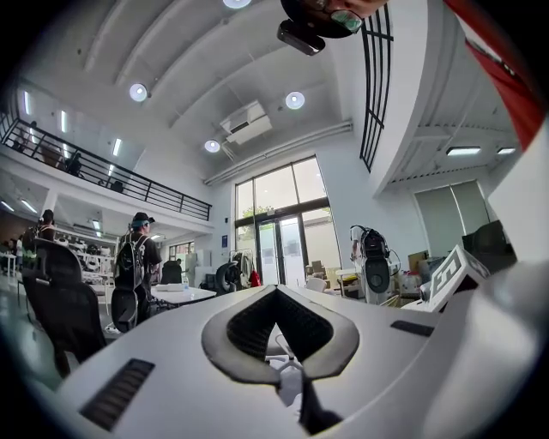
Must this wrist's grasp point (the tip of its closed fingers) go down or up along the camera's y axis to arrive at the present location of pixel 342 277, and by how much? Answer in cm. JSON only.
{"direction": "down", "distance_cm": 118.5}

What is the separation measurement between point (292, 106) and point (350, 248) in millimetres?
4328

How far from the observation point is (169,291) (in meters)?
1.399

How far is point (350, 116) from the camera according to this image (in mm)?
3062

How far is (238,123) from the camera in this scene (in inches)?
129.19

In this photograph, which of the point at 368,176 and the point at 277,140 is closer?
the point at 368,176

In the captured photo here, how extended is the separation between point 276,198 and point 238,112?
10.443ft

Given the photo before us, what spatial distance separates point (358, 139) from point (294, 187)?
2644 mm

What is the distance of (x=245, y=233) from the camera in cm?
490.7

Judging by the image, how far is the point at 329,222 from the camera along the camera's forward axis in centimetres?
383.4

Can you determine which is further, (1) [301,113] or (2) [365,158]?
(1) [301,113]

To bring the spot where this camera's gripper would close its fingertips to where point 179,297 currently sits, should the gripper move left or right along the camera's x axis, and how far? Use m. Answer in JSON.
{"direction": "left", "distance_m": 1.165}

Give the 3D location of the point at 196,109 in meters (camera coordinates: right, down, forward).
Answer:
(-2.819, -3.995, 3.371)

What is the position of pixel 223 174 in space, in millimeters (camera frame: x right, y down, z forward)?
(-2236, -2008, 5291)

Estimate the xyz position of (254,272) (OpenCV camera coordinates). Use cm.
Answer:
(-66.1, 171.8, 405.7)

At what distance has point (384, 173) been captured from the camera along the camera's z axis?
7.021 ft

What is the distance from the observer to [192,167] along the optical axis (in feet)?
16.213

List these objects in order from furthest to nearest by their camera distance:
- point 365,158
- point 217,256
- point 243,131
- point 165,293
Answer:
point 217,256, point 243,131, point 365,158, point 165,293

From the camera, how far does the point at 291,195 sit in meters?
4.474

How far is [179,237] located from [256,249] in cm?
465.2

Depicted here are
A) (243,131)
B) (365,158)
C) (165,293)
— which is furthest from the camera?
(243,131)

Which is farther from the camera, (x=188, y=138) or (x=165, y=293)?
(x=188, y=138)

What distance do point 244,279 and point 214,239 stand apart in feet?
7.468

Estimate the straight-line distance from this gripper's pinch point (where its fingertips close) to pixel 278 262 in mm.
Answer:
4326

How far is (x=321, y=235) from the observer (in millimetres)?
3869

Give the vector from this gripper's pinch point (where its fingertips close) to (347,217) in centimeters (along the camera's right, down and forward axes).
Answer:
(204.6, -13.1, 323.5)

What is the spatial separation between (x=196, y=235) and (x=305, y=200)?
16.689 feet
